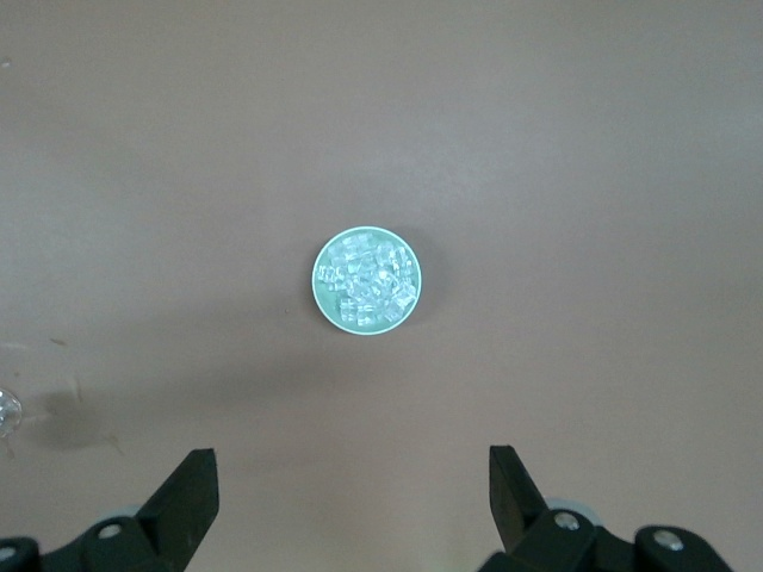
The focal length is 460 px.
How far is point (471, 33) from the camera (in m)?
0.587
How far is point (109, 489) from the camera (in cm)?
64.7
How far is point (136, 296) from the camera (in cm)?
61.4
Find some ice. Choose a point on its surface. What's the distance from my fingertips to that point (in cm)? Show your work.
Where the fingertips would meet: pixel (353, 455), depth: about 16.4 cm
Ice: pixel (368, 278), depth: about 58.4 cm
Ahead = object depth - fingertip depth = 58.4 - 16.4 = 42.0 cm
Right of the fingertips: about -0.9 cm
Down from the fingertips: about -7.2 cm
Straight-line distance = sqrt(ahead^2 + right^2 + down^2) = sqrt(42.0^2 + (-0.9)^2 + (-7.2)^2) = 42.6 cm
